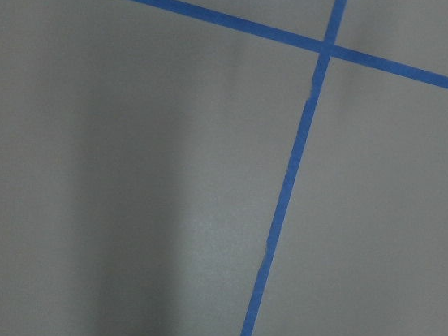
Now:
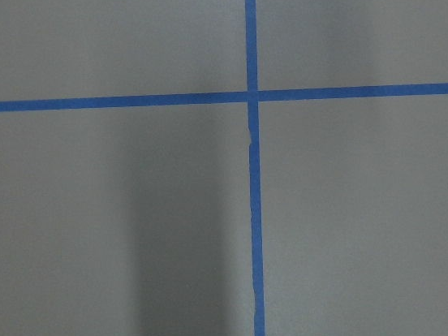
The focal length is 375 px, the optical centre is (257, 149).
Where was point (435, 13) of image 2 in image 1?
out of view
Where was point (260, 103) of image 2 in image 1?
[331, 58]
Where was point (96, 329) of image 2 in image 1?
[91, 241]
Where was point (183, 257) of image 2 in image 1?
[204, 193]
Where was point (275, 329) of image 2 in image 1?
[275, 284]
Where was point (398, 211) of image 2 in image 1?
[426, 206]
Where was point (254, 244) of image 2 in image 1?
[280, 200]
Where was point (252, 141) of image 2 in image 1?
[310, 96]
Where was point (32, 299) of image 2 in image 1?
[26, 194]
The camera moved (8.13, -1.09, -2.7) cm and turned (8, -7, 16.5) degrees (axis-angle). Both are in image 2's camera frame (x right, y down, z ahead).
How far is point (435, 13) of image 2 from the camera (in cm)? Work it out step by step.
In image 1: out of view, so can't triangulate
Estimated depth: about 34.2 cm
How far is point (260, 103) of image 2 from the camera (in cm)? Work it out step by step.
In image 1: (331, 58)
Lens distortion: small
Without the rotation = (331, 58) rotated by (-8, 7, -16.5) degrees = (355, 86)
Shift in x = 355 - 260 = 95 px
Pixels from centre = 355 - 257 = 98 px
Depth = (focal length * move right - pixels from centre * move ahead) / shift = (375 * 8.13 - 98 * (-2.7)) / 95 = (3048.75 - (-264.6)) / 95 = 3313.35 / 95 = 34.9 cm
